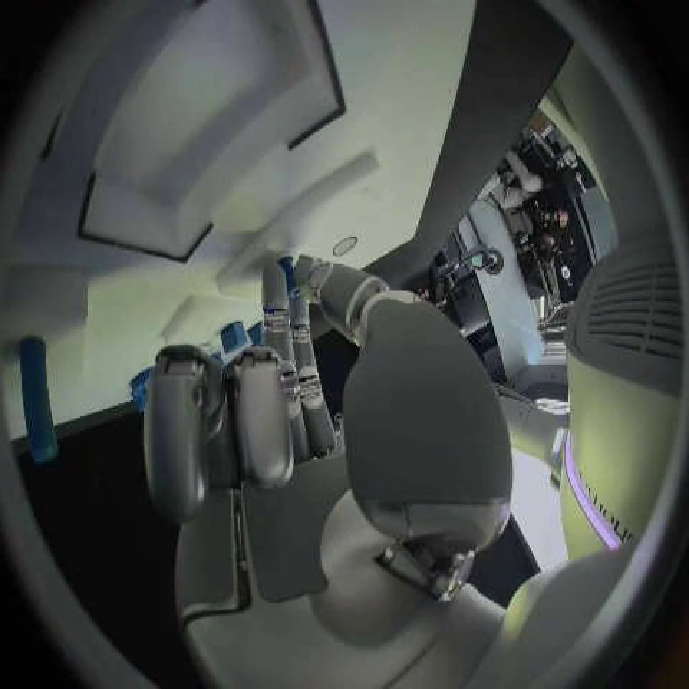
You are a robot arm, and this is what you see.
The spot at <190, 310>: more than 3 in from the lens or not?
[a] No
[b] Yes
[b] Yes
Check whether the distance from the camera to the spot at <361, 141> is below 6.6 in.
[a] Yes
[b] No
[a] Yes
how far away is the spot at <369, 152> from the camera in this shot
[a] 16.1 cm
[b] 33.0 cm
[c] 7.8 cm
[c] 7.8 cm
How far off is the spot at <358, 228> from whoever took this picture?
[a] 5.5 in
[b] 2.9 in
[a] 5.5 in
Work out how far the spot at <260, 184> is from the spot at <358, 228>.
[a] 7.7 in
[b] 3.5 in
[b] 3.5 in
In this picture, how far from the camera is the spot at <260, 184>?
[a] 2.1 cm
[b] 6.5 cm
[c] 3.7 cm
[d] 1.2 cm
[b] 6.5 cm
